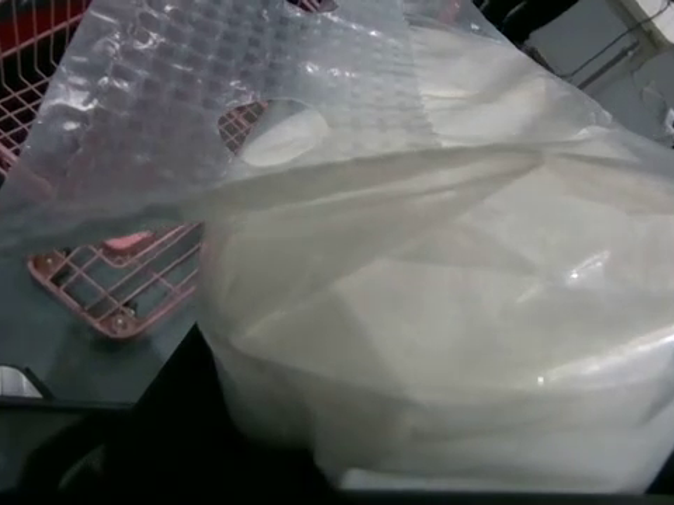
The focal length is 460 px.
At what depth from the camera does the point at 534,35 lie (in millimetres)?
1824

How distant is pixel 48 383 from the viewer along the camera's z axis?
40.62 inches

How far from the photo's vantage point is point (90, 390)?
1.051 meters

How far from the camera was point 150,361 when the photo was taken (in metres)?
1.109
